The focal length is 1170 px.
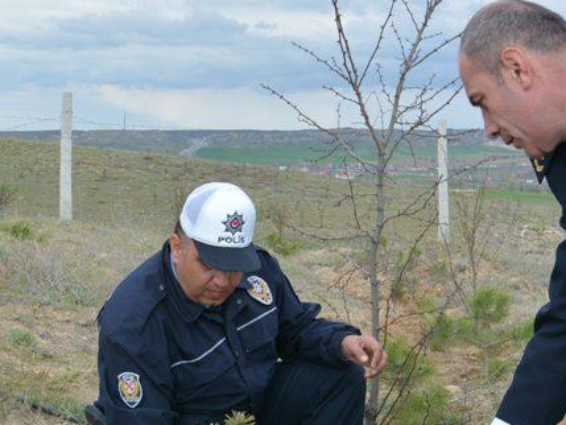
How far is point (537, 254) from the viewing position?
13.4 metres

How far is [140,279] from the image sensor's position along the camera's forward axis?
3.79 meters

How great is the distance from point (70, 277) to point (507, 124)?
6.10 metres

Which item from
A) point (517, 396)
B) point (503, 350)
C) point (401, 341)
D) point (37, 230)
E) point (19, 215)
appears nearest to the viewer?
point (517, 396)

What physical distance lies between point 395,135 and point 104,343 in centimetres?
128

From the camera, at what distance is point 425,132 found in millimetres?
4244

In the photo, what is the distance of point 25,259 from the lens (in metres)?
8.48

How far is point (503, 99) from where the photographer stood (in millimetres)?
2624

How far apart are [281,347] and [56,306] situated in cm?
379

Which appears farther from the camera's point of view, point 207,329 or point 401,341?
point 401,341

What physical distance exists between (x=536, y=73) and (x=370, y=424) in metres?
2.12

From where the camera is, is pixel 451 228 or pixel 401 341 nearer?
pixel 401 341

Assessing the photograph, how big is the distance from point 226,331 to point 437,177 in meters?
1.06

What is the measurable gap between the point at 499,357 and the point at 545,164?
4255mm

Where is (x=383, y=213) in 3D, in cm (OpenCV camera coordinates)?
(37, 0, 428)

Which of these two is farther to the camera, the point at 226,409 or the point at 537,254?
the point at 537,254

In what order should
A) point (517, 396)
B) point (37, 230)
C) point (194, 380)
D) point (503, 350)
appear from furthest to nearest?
point (37, 230) → point (503, 350) → point (194, 380) → point (517, 396)

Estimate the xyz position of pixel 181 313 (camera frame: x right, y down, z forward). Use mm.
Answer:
(-322, 320, 3756)

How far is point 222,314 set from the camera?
12.6ft

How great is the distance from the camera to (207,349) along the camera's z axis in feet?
12.5

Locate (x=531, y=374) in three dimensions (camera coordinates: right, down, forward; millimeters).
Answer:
(646, 420, 3041)

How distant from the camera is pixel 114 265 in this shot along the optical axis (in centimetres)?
931

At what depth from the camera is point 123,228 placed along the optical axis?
12029mm
